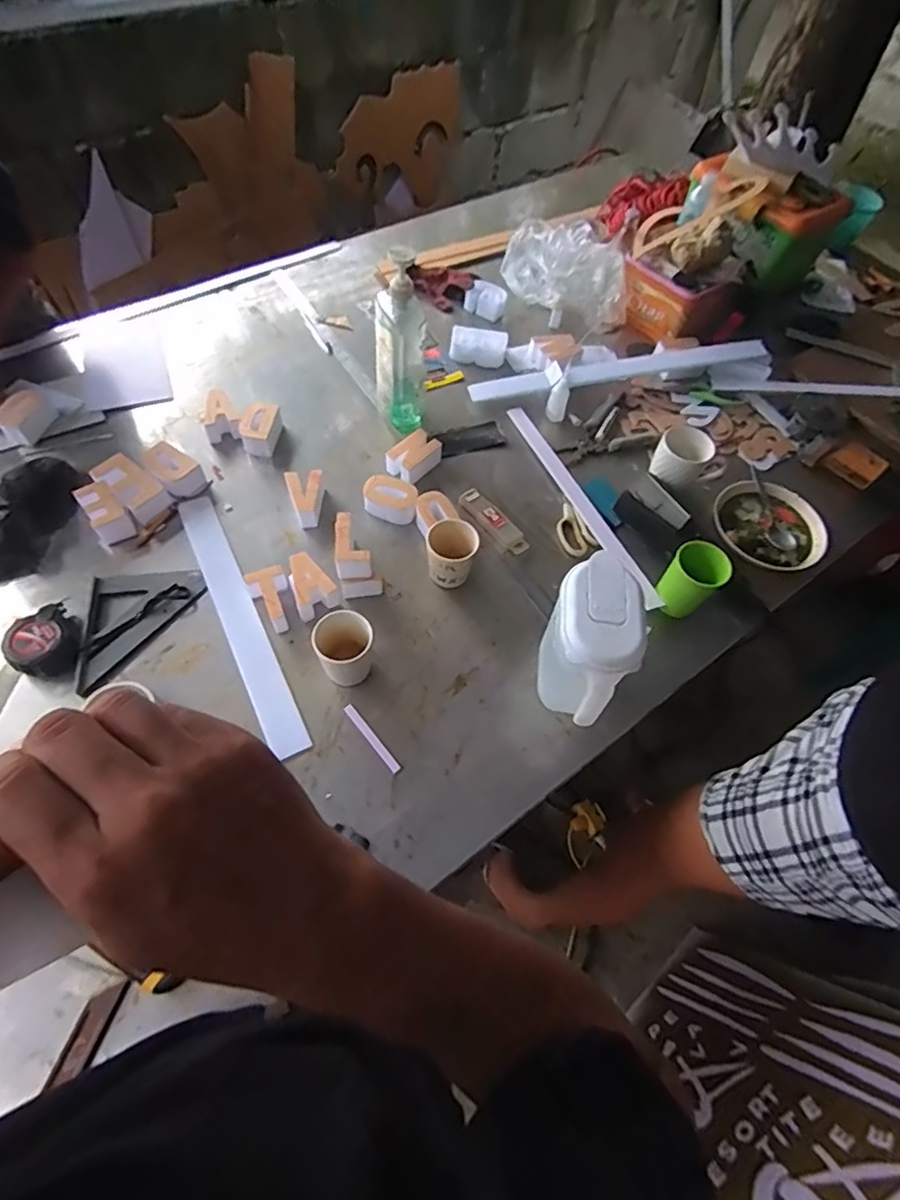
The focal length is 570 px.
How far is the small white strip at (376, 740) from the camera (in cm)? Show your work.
Endpoints: (346, 705), (399, 773)
True span: about 11.1 cm
Apparent span = sqrt((399 - 346)^2 + (773 - 705)^2) = 86 px
Depth = focal length * true span / apparent span = 570 * 11.1 / 86 = 73.6 cm
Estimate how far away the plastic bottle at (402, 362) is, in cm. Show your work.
Endpoints: (399, 296), (399, 436)
True span: about 22.9 cm
Apparent span = 436 - 296 = 140 px
Depth = focal length * true span / apparent span = 570 * 22.9 / 140 = 93.2 cm
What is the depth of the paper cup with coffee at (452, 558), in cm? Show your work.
Endpoints: (451, 518), (451, 589)
True span: about 10.5 cm
Apparent span = 589 - 518 = 71 px
Depth = focal length * true span / apparent span = 570 * 10.5 / 71 = 84.3 cm
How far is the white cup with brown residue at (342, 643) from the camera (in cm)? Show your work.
Endpoints: (342, 609), (342, 687)
True span: about 10.2 cm
Apparent span = 687 - 609 = 78 px
Depth = focal length * true span / apparent span = 570 * 10.2 / 78 = 74.5 cm
